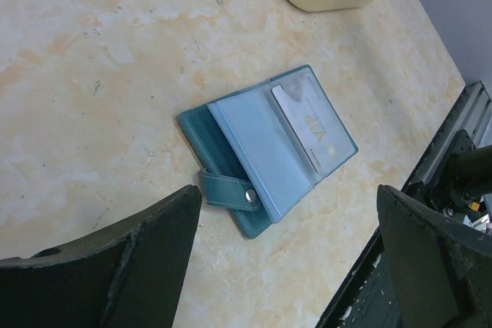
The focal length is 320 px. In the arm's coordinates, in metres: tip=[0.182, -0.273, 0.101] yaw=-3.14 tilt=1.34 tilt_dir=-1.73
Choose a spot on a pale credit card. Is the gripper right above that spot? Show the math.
Pale credit card: at (306, 107)
Spot straight below the gripper: (210, 225)
Gap right in the picture ≈ 0.074 m
Gap up in the picture ≈ 0.112 m
Picture right, in the arm's axes = (cos(yaw), sin(yaw)) = (cos(-3.14), sin(-3.14)) = (-1.000, -0.002)
Picture up, in the arm's axes = (-sin(yaw), cos(yaw)) = (0.002, -1.000)
Move = gap right · picture right + gap up · picture up = 0.074 · (-1.000, -0.002) + 0.112 · (0.002, -1.000) = (-0.074, -0.112) m
New position = tip + move = (0.182, -0.273) + (-0.074, -0.112) = (0.108, -0.385) m
Length of the move = √((-0.074)² + (-0.112)²) = 0.134 m
Lined up (within 0.02 m)? 0.134 ≥ 0.02, so no
